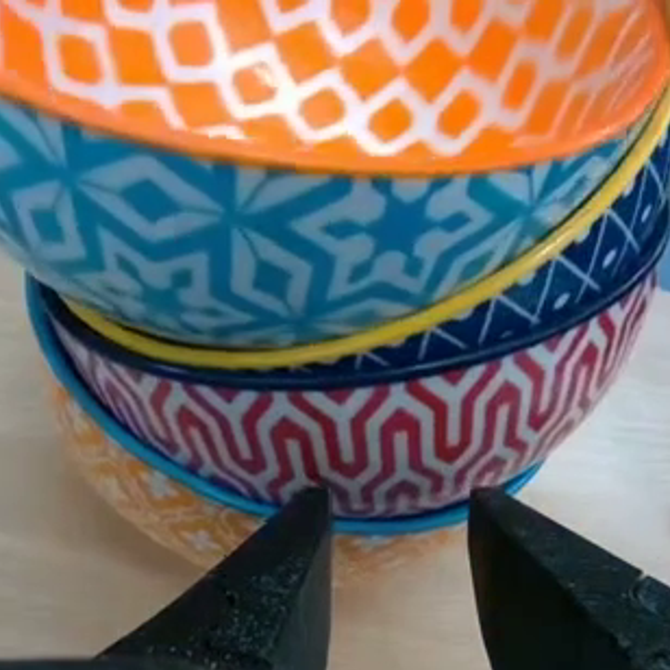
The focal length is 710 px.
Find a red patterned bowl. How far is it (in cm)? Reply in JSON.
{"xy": [405, 438], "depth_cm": 10.6}
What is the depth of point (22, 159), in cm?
7.4
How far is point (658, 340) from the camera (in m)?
0.298
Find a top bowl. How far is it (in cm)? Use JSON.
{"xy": [440, 88], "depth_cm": 14.1}
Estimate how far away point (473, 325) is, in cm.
9.4
